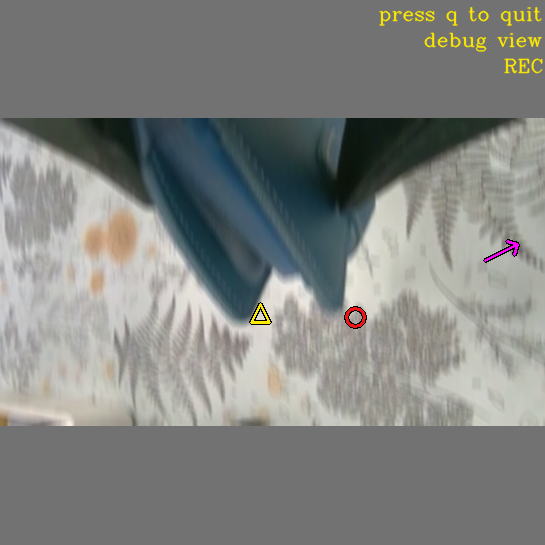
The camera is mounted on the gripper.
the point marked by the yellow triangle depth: 33.0 centimetres
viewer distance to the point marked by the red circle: 29.1 centimetres
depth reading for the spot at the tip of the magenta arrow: 24.0 centimetres
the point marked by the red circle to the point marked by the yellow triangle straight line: 6.9 centimetres
